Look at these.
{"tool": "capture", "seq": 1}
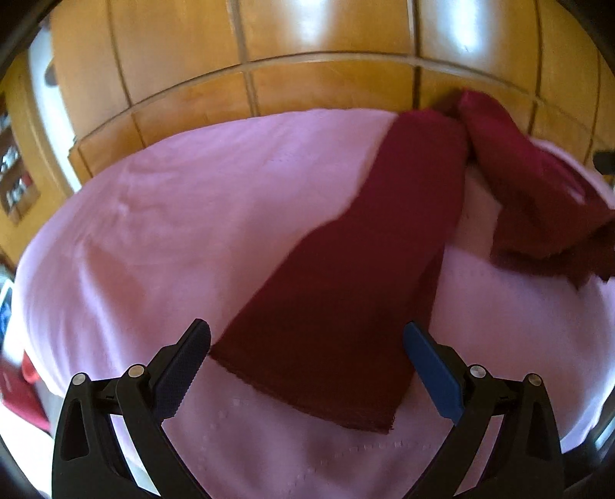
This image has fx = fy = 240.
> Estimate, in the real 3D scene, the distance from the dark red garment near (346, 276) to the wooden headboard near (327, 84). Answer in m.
0.513m or so.
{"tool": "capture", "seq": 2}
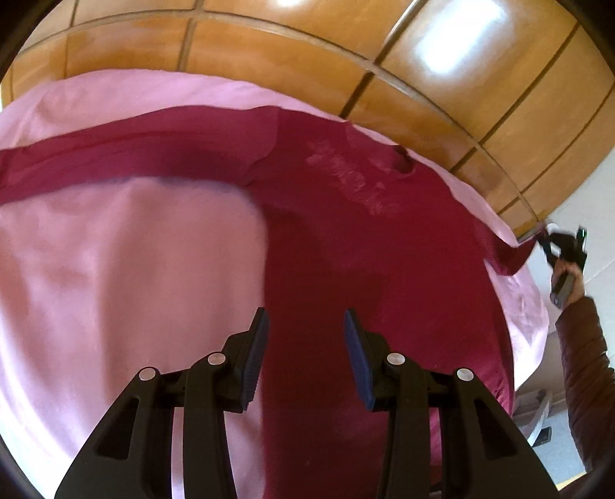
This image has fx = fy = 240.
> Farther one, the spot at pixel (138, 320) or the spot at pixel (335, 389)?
the spot at pixel (335, 389)
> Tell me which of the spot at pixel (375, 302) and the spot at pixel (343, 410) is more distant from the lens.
The spot at pixel (375, 302) is farther.
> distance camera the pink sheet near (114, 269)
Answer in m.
It's 0.128m away.
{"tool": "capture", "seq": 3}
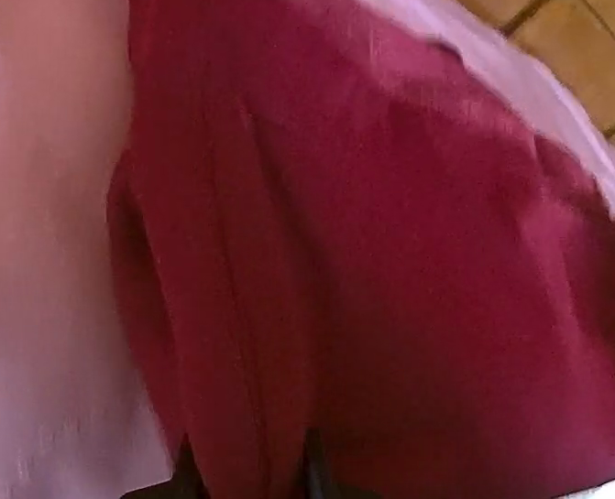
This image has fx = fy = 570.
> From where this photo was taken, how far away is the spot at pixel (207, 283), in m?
Close to 0.123m.
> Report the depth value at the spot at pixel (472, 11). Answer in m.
It's 0.730m away.
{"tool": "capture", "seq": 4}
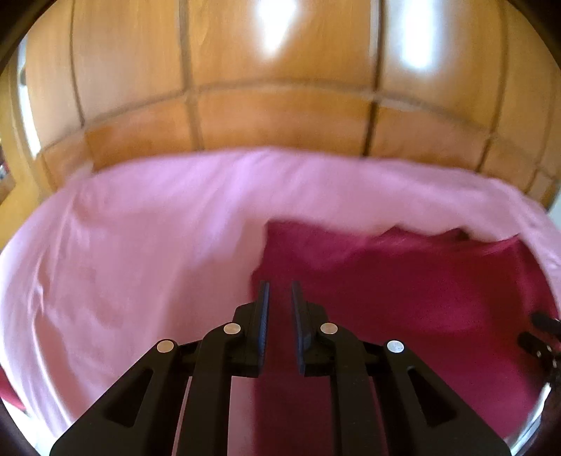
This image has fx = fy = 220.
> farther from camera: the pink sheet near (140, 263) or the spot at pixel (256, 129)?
It would be the spot at pixel (256, 129).
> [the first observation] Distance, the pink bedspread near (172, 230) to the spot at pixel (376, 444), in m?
I'd say 0.250m.
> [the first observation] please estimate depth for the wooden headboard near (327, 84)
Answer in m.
Close to 0.445m.
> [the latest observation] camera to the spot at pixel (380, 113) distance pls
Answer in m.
It's about 0.375m away.
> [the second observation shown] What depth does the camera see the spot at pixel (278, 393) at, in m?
Maybe 0.136m.
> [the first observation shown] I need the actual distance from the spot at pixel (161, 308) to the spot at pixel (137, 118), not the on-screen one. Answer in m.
Roughly 0.714m in a straight line.
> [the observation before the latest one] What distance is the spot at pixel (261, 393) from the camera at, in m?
0.114m or so.
